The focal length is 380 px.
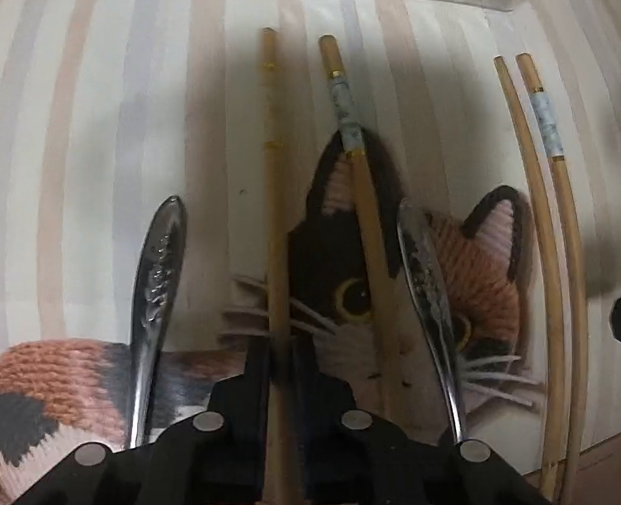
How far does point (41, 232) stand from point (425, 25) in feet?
0.619

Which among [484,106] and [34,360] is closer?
[34,360]

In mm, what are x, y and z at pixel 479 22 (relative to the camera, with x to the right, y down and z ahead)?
(86, -111, 149)

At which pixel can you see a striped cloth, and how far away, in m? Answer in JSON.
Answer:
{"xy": [24, 134], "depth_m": 0.129}

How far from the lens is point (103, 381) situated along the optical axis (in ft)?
0.405

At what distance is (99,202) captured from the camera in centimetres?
12.9

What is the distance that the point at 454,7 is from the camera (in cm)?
14.9

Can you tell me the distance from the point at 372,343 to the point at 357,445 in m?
0.060

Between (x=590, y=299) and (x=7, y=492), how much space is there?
0.291 metres

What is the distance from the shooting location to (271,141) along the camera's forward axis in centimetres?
13.6

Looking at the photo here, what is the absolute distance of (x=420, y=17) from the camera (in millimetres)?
147

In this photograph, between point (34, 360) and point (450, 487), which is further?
point (34, 360)

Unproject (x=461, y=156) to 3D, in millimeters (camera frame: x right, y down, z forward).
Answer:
(61, -38, 141)

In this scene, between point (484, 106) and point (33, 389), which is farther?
point (484, 106)

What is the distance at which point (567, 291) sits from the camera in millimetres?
141

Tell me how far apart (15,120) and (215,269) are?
0.395 feet

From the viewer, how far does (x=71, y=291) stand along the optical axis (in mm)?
125

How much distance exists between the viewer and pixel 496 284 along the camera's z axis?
13.8cm
